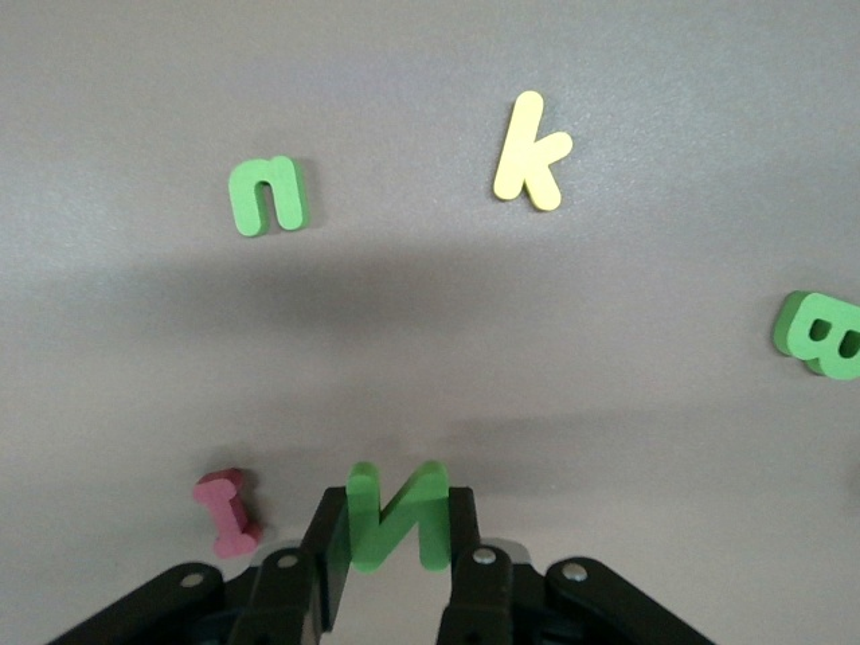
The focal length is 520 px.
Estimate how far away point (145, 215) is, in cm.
18.0
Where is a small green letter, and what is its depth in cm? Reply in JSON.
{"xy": [278, 171], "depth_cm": 16.9}
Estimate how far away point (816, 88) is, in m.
0.163
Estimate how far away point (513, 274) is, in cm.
17.9
